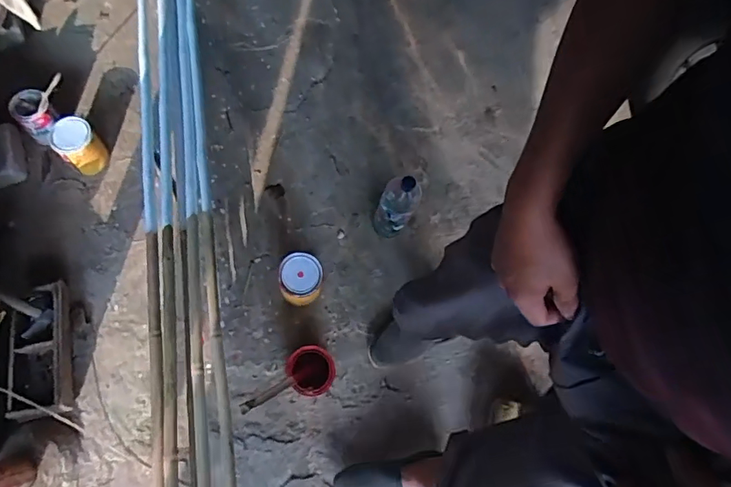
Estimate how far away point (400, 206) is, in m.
1.202
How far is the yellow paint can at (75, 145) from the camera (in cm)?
135.7
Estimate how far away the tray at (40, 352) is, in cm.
117.5
